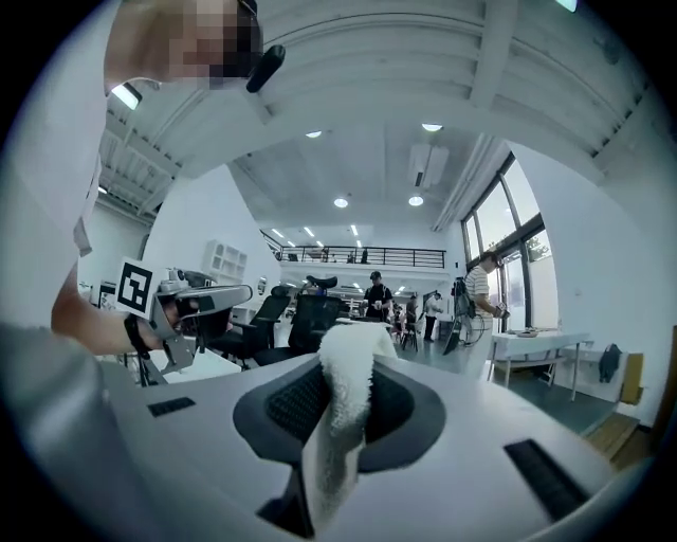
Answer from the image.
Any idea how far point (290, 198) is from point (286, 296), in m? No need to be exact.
Somewhere around 7.58 metres.
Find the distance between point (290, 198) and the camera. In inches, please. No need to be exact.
Roughly 311 inches from the viewpoint.
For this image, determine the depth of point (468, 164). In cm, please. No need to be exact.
Approximately 357 centimetres.
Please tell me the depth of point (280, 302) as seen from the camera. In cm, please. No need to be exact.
It's about 189 centimetres away.
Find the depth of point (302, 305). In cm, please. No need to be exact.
Around 188 centimetres.
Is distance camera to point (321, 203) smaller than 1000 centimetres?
yes
